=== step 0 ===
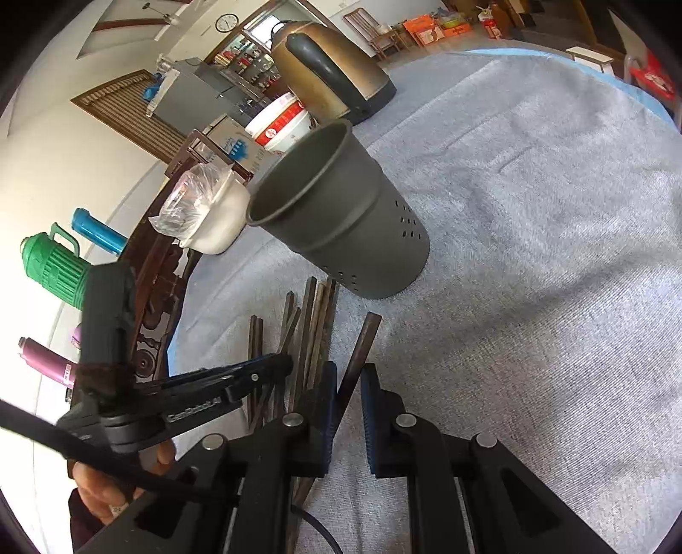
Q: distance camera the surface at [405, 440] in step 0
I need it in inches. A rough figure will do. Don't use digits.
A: Three inches.
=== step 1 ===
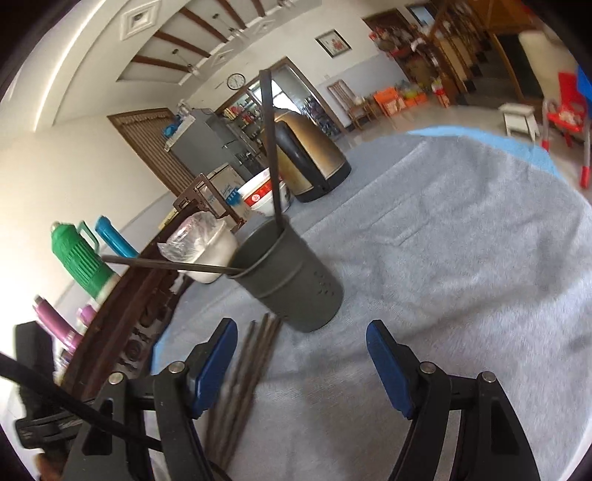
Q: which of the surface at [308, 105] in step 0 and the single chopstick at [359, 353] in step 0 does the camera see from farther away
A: The surface at [308, 105] in step 0.
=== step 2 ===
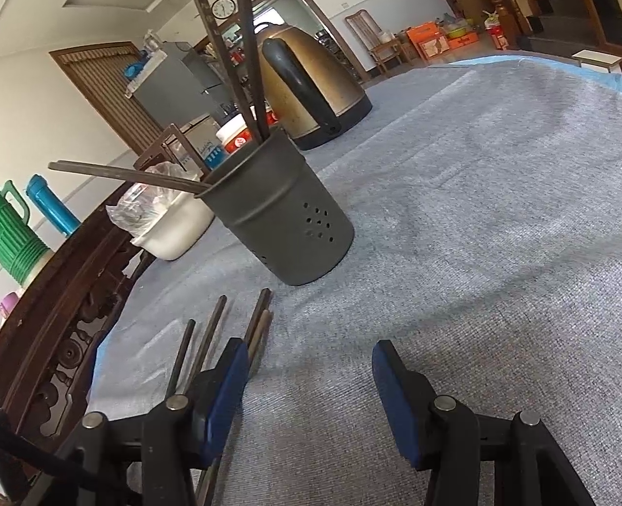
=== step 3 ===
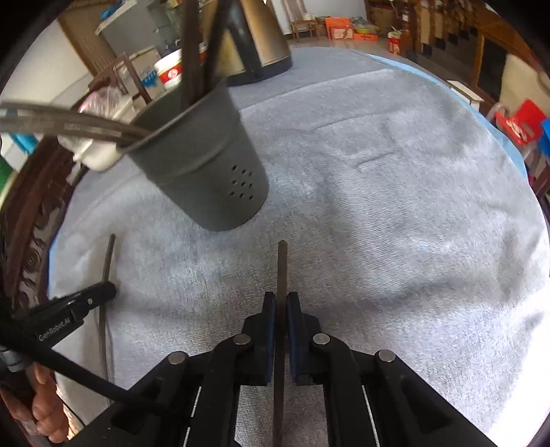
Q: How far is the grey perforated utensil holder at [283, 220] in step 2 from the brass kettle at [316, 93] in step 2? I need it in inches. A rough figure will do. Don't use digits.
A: Eleven inches.
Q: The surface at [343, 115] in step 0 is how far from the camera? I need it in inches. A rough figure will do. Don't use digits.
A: Fourteen inches.
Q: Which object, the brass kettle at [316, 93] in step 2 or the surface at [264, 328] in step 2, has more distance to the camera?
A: The brass kettle at [316, 93] in step 2.
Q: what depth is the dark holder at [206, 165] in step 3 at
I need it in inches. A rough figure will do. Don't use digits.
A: Four inches.
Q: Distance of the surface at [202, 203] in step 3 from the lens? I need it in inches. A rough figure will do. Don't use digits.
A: Five inches.
